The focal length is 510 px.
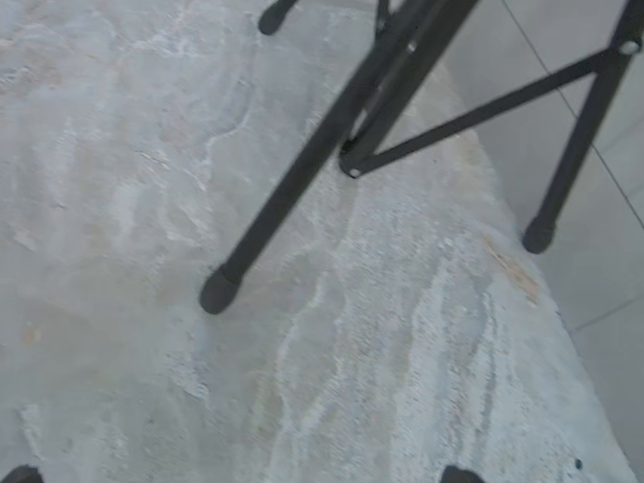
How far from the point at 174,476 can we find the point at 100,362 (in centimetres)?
6.2

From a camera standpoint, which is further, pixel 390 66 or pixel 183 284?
pixel 183 284

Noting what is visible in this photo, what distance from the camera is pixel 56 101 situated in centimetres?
31.2

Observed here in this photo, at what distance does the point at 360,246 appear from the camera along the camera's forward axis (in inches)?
13.72

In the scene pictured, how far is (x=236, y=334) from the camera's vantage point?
0.931 feet

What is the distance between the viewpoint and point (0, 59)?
311 mm

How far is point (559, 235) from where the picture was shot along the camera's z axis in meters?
0.437

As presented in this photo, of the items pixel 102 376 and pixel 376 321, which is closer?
pixel 102 376

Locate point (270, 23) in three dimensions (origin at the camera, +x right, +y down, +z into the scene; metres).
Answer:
(-0.047, -0.174, 0.422)

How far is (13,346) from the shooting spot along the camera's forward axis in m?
0.234

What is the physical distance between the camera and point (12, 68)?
31.1 centimetres

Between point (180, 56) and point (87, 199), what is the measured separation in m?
0.148

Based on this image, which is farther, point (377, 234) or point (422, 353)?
point (377, 234)

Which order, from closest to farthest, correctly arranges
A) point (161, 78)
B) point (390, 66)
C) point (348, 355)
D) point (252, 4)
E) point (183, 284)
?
1. point (390, 66)
2. point (183, 284)
3. point (348, 355)
4. point (161, 78)
5. point (252, 4)

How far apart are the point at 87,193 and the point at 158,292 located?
0.074m

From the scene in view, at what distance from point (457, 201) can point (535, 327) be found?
9.7 cm

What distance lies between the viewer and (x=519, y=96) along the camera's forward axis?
31.2 cm

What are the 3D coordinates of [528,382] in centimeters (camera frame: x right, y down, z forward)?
(12.3, 8.0, 34.9)

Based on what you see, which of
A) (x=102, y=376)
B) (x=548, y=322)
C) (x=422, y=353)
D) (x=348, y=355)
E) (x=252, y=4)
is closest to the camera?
(x=102, y=376)

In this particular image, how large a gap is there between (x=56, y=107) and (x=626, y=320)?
0.414 meters

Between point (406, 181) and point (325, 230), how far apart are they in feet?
0.291

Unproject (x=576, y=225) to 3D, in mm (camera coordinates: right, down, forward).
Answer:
(189, -14, 428)

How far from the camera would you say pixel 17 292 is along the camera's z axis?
0.246 meters
